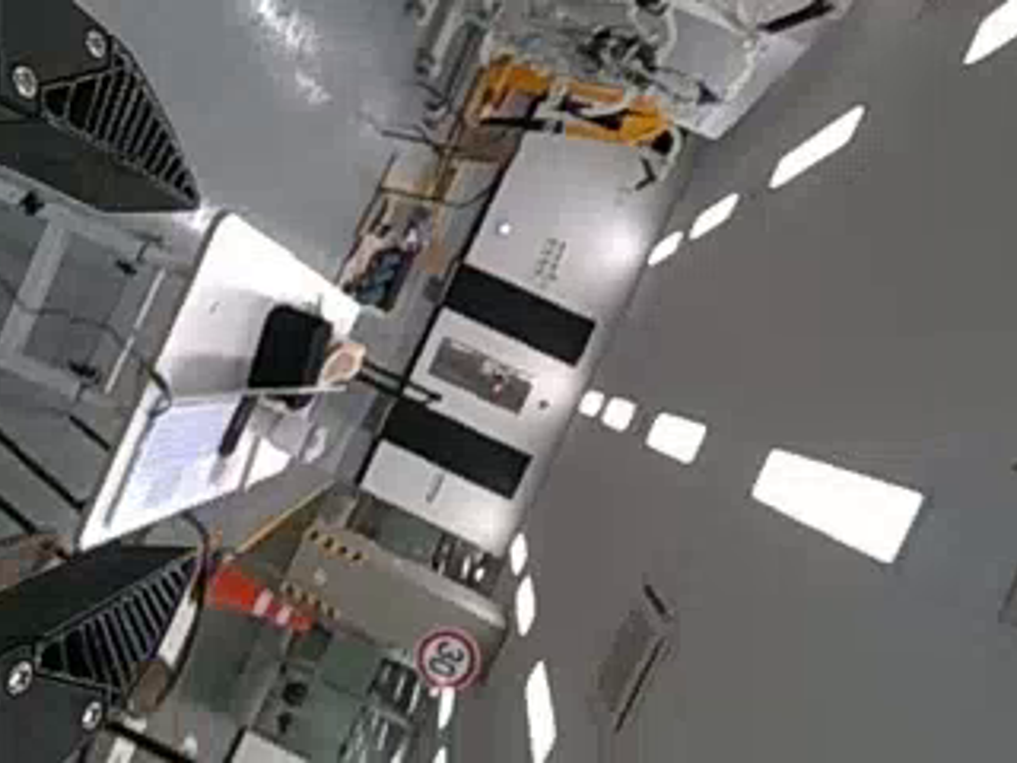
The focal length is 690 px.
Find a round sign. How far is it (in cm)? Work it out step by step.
Position in the image: (449, 656)
Edges: (425, 635), (468, 678)
Size in pixels = sqrt((468 - 425)^2 + (678 - 635)^2) = 61 px
Real size: about 42.1 cm
Distance from the camera = focal length * real size / size in pixels = 690 * 42.1 / 61 = 476.2 cm
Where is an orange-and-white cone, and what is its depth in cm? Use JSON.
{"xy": [259, 599], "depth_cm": 460.7}
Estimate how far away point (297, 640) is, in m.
10.60
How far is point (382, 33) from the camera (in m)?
3.32
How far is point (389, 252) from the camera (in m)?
5.39
